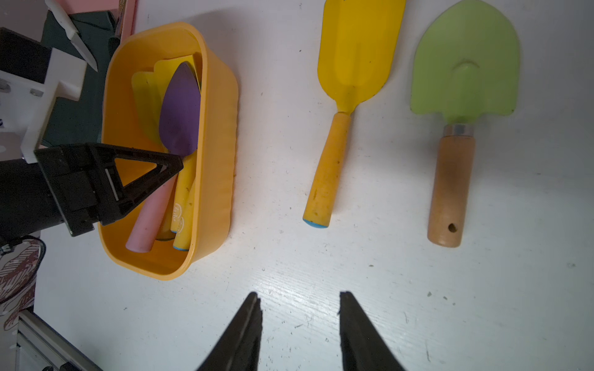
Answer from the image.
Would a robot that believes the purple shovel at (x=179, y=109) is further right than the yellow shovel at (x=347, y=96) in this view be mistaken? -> Yes
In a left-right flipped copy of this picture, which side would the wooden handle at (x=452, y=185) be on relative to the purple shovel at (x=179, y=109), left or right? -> Left
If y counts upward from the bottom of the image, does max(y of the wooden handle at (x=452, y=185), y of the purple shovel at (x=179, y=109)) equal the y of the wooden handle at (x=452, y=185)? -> No
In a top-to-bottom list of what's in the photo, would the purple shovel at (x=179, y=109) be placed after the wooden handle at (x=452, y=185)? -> No
